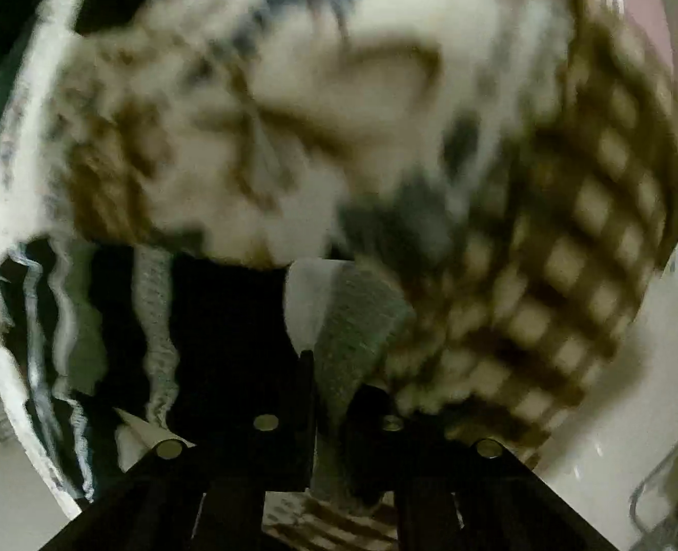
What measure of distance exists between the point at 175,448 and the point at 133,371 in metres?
0.190

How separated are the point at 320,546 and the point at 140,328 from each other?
0.784 ft

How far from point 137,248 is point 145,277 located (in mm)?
21

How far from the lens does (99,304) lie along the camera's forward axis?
210 mm

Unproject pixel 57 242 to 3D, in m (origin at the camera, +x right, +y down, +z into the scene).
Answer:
(-0.262, -0.031, 0.215)

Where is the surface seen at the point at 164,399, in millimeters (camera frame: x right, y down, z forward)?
(-126, 89, 198)

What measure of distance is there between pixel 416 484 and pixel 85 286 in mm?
282

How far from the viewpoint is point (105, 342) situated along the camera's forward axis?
0.697ft

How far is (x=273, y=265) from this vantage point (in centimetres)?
15.4

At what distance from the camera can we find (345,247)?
0.142 meters

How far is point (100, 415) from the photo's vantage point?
0.246 metres

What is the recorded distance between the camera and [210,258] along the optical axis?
6.56 inches

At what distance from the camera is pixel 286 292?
15.1 centimetres

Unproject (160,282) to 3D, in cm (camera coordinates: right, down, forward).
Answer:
(-11.2, 0.5, 18.1)

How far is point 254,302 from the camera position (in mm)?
159

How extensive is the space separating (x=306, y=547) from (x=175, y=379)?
0.654ft

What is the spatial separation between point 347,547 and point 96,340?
0.278m

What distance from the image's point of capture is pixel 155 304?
0.607 ft
